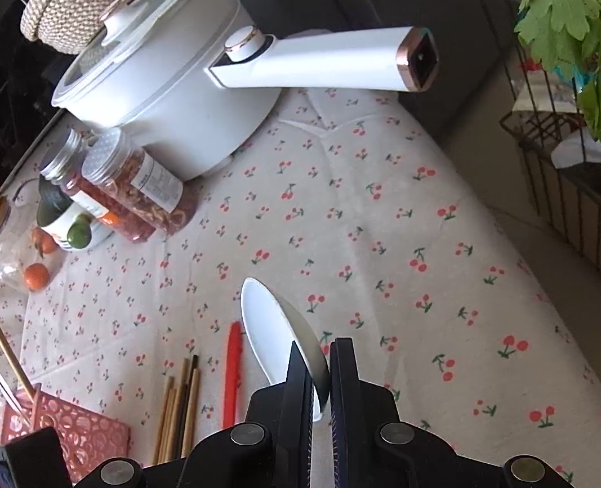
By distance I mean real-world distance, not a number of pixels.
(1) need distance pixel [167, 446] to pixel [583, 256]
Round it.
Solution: The distance is about 52 centimeters.
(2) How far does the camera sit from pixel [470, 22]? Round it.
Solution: Pixel [470, 22] sits about 61 centimeters away.
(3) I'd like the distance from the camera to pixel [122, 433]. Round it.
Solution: That's 32 centimeters.
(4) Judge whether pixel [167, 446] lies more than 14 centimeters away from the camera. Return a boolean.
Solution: true
